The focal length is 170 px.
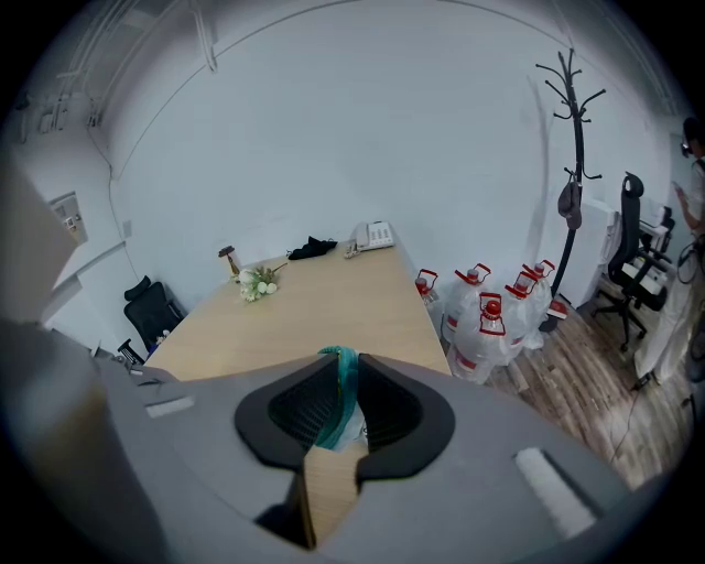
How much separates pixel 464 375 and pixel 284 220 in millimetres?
1268

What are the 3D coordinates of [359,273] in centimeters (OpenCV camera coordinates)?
(2.4, -0.9, 56.8)

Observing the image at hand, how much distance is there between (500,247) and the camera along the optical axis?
2.692 ft

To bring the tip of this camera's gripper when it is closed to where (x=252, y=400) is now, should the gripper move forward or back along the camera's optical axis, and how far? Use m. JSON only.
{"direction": "back", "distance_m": 0.058}

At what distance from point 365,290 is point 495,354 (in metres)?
0.647

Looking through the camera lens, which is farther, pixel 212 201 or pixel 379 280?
pixel 212 201

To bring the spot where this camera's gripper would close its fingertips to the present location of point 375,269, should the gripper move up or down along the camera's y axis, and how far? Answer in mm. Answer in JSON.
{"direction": "up", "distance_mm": 77}

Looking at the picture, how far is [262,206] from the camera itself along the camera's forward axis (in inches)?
32.40

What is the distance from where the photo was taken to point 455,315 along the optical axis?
0.827m

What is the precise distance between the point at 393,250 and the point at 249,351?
0.598 metres

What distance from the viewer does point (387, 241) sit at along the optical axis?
694 millimetres

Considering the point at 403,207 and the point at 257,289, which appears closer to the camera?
the point at 257,289

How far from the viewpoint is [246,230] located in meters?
0.894

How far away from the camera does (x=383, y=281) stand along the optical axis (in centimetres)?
49.4

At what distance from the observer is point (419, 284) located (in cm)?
83.7

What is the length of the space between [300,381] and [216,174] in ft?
3.934

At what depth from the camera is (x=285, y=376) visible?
0.072 meters

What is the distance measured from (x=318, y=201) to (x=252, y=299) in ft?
1.848

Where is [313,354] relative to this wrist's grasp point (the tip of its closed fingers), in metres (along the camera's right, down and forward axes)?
(-0.074, 0.108, 0.214)

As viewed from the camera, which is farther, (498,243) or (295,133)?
(498,243)

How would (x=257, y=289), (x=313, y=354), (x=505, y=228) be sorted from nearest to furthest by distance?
1. (x=313, y=354)
2. (x=257, y=289)
3. (x=505, y=228)

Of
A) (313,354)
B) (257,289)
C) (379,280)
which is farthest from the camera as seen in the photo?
(257,289)

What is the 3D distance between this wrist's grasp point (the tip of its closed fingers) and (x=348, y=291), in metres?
0.385

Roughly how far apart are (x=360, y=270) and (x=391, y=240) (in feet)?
0.715

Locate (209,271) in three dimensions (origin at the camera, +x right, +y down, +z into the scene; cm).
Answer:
(-109.7, -3.6, 105.4)

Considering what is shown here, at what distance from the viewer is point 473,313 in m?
0.670

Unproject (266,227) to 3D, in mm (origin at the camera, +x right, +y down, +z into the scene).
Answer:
(-499, -281, 880)
